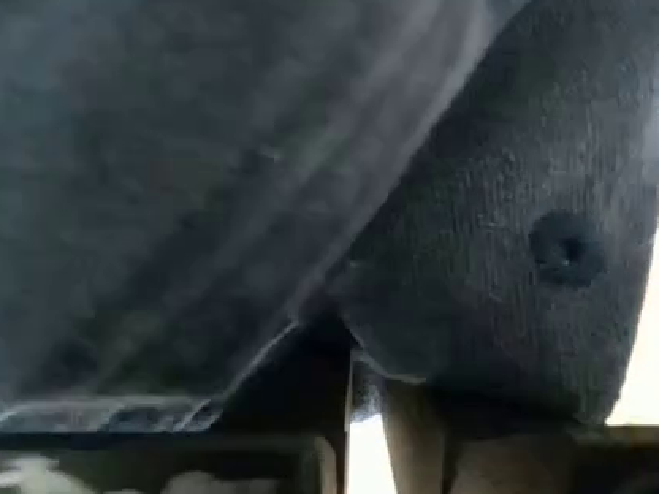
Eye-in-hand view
distance pixel (91, 168) and pixel (34, 89)
Answer in mm. Return JSON.
=> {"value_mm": 12}
From the camera, how far is pixel (533, 307)? Answer in mm. Return JSON.
=> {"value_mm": 78}
Could you work out the distance between pixel (586, 81) and pixel (620, 7)? Answer in mm. Return JSON.
=> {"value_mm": 10}
distance from camera to pixel (620, 7)? Answer in mm. Return JSON.
=> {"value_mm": 69}
